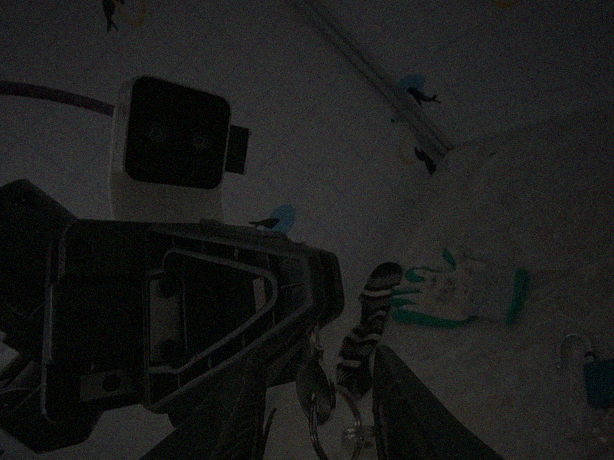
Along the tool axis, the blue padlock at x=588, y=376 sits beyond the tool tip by 0.159 m.
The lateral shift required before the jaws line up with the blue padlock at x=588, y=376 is 0.229 m right.
